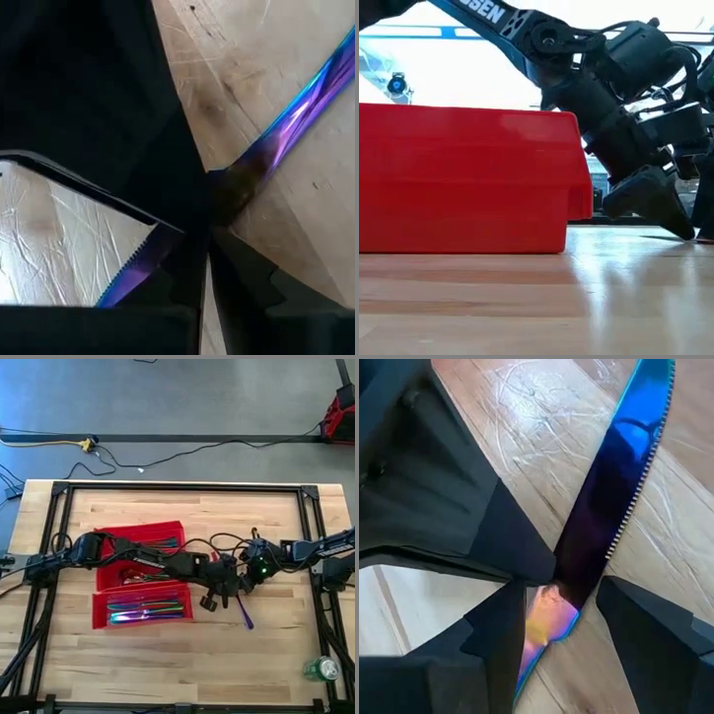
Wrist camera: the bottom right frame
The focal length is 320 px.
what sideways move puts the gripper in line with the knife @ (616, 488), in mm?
right 14mm

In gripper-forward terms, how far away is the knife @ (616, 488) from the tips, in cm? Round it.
approx. 1cm

